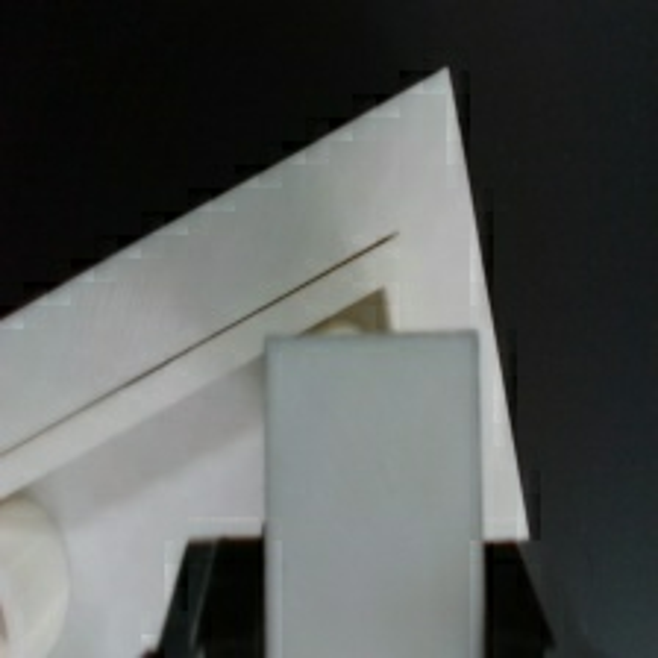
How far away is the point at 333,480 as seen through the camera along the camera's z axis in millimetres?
71

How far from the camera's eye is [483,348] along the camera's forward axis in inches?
5.17

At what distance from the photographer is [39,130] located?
0.15 meters

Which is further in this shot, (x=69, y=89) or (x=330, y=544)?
(x=69, y=89)

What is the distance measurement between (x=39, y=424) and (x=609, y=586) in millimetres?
186

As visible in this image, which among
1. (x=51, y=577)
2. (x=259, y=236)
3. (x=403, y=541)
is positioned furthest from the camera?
(x=51, y=577)

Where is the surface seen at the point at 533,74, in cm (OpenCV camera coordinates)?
(6.6, -4.7, 15.5)

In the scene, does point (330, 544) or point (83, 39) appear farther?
point (83, 39)

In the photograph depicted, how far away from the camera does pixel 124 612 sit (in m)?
0.16

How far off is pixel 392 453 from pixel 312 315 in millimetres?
63

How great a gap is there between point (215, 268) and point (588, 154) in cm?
12.4

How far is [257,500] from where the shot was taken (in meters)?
0.16

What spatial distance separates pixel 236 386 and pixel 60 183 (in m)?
0.07

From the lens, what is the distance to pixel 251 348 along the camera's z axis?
13.1 cm

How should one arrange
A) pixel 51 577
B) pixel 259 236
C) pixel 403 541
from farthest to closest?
pixel 51 577, pixel 259 236, pixel 403 541

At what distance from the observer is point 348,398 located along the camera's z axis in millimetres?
71

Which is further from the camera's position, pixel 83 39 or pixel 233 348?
pixel 83 39

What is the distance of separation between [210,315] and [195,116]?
0.153 feet

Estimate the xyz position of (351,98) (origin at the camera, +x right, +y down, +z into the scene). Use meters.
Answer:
(0.006, -0.042, 0.155)

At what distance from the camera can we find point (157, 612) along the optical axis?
15.9 centimetres

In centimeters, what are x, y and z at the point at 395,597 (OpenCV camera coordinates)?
(0.9, 2.3, 7.0)

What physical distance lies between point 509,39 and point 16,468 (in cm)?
16.9

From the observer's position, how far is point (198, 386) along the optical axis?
13.1 cm
